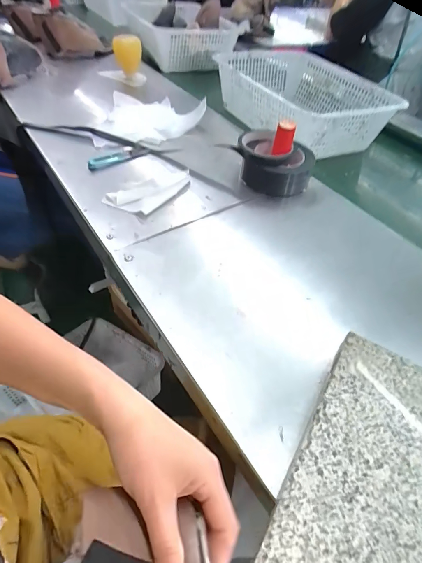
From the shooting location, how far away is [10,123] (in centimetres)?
126.4

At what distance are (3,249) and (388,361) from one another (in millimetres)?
993

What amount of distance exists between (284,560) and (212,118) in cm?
77.3

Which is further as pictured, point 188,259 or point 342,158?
point 342,158

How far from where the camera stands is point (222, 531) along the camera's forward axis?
0.710ft

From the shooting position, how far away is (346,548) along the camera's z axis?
244 mm

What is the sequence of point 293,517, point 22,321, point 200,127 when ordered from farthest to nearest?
1. point 200,127
2. point 22,321
3. point 293,517

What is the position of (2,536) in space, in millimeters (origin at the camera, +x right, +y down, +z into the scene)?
(-157, 192, 249)

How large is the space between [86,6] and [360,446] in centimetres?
195.3

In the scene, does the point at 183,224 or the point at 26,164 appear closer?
the point at 183,224

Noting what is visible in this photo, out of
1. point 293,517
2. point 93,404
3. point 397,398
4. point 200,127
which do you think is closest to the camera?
point 93,404

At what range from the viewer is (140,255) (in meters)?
0.46

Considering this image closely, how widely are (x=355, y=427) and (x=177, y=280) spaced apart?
0.27 meters

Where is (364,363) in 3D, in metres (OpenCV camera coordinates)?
(0.161, 0.086, 0.346)

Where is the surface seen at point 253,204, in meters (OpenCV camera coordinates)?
(0.071, -0.128, 0.548)

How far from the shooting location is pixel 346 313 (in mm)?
503

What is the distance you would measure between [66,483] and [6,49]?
97.2 cm

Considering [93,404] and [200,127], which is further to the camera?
[200,127]

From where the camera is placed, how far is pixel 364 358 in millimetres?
350

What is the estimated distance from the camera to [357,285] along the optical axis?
0.50 meters

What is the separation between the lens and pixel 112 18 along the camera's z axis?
4.583ft

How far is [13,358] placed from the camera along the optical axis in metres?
0.25

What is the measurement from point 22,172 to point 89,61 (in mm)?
402
